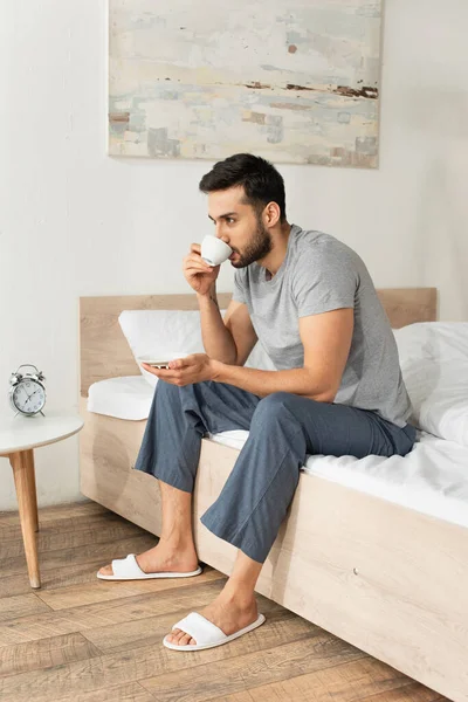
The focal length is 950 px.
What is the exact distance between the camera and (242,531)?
6.79ft

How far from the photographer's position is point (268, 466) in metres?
2.06

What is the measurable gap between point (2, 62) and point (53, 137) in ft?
0.88

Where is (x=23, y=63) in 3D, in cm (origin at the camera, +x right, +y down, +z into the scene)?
(-66, -90, 296)

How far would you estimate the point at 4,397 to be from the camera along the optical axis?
9.95 feet

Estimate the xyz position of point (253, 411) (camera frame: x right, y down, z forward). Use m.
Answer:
(0.05, 0.15, 2.44)

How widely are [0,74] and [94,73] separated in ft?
1.01

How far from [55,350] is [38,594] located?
97cm

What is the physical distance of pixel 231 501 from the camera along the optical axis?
2.08 meters

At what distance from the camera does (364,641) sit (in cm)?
192

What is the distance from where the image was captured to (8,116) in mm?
2957

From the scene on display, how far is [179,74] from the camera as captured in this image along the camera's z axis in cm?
318

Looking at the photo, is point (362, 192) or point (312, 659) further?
point (362, 192)

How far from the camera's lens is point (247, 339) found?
2619 millimetres

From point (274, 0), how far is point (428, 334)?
51.3 inches

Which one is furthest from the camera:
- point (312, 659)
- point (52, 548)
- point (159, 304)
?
point (159, 304)

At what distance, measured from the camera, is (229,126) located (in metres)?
3.29

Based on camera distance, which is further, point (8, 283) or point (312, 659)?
point (8, 283)

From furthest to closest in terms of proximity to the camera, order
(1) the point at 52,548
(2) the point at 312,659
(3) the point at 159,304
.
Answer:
(3) the point at 159,304 → (1) the point at 52,548 → (2) the point at 312,659

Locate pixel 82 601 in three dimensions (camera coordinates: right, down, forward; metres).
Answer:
(-0.37, 0.61, 2.32)

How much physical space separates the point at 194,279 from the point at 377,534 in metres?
0.90

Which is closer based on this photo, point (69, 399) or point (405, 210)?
point (69, 399)

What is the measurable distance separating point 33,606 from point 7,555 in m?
0.40
